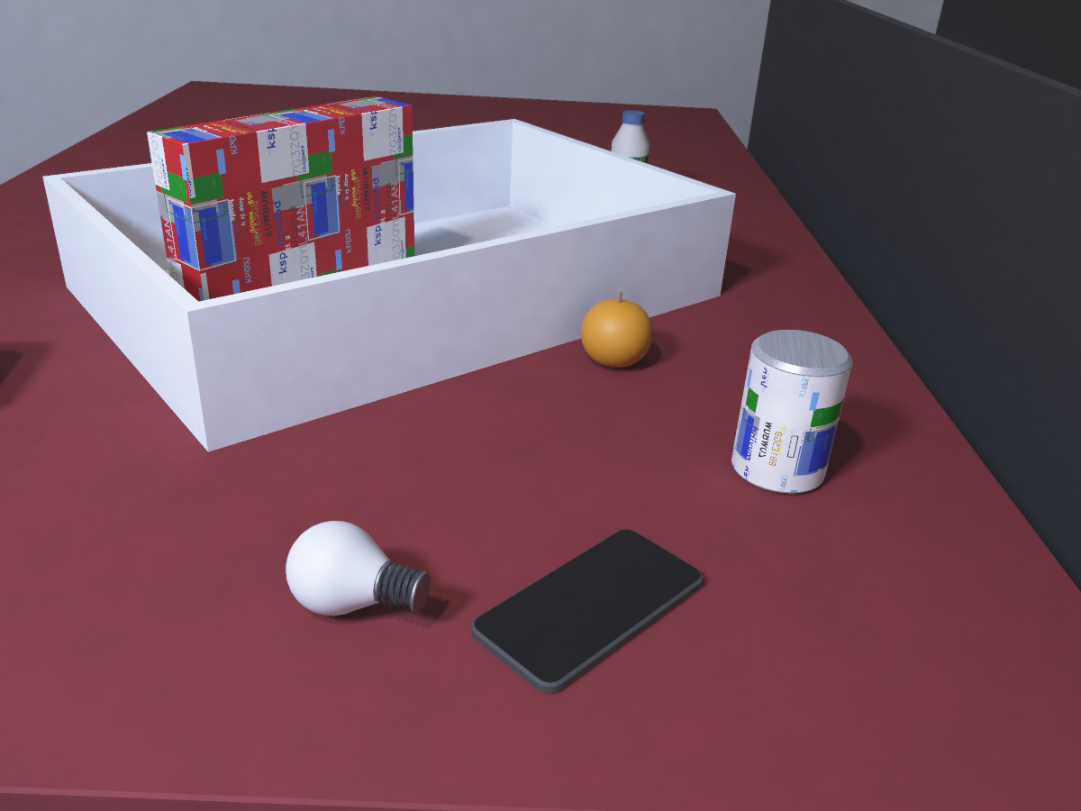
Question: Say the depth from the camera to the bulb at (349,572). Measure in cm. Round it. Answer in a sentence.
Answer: From the look of it, the bulb at (349,572) is 54 cm from the camera.

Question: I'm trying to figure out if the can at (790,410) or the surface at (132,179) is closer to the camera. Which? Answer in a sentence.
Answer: Comparing how far the can at (790,410) and the surface at (132,179) are from the camera, the nearer is the can at (790,410).

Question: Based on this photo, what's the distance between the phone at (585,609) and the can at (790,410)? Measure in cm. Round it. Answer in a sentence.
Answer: Going straight from the phone at (585,609) to the can at (790,410) covers 22 cm.

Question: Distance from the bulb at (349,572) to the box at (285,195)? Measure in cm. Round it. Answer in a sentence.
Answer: The distance of the box at (285,195) from the bulb at (349,572) is about 46 cm.

